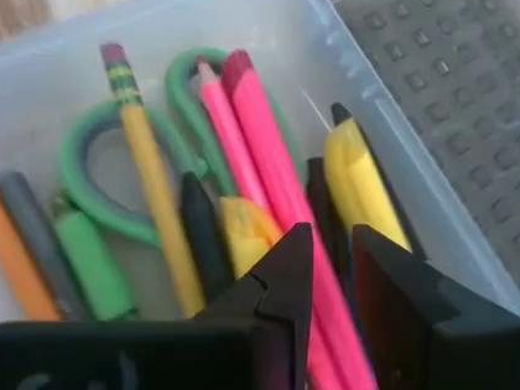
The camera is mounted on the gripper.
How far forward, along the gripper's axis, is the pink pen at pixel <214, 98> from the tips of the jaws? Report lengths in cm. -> The pink pen at pixel <214, 98>: 3.3 centimeters.
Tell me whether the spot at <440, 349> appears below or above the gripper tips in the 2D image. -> The spot at <440, 349> appears below the gripper tips in the 2D image.
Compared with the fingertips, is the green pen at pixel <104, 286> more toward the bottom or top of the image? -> The green pen at pixel <104, 286> is closer to the bottom edge than the fingertips.
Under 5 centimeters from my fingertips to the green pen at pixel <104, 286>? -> nope
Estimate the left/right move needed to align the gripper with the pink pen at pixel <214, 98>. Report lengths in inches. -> Looks like 1.4 inches left.
